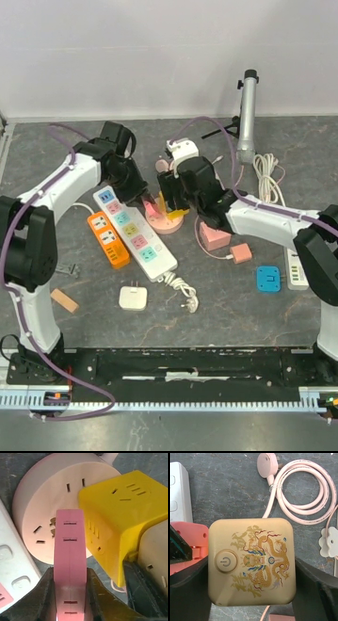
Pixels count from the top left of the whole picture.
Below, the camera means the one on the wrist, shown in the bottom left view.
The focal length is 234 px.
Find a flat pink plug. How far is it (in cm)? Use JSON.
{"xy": [70, 559], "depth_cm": 12.8}
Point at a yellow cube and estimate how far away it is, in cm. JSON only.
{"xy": [127, 505], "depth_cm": 15.5}
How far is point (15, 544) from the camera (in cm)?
18.1
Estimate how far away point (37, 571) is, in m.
0.215
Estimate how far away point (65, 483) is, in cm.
17.0
